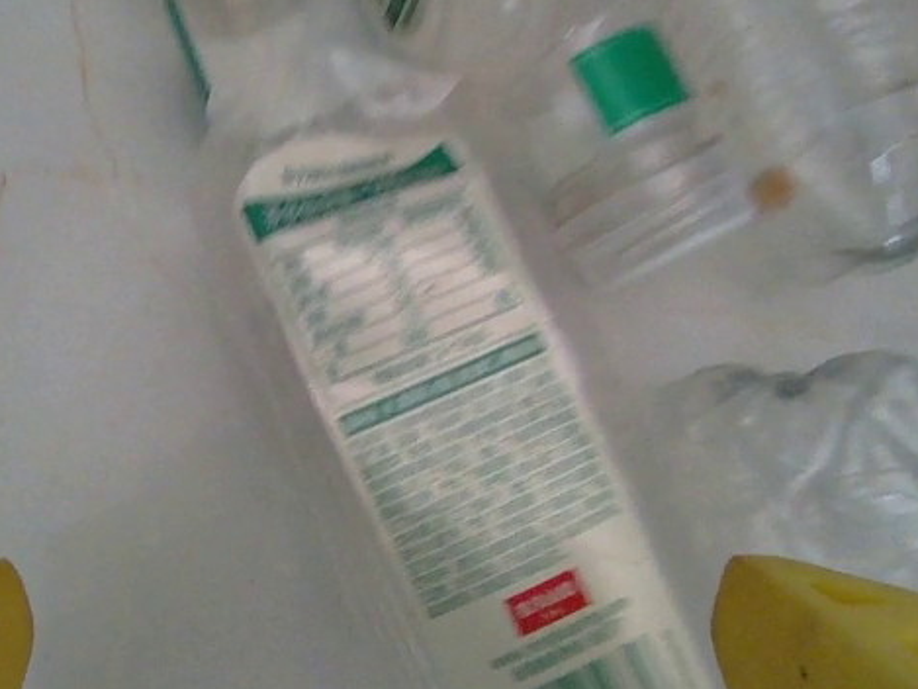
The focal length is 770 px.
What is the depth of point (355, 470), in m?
0.122
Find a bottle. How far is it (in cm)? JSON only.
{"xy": [431, 402], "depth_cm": 12.5}
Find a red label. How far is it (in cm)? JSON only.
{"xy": [558, 597], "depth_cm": 11.9}
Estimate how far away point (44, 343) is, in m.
0.171
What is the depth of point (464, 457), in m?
0.123
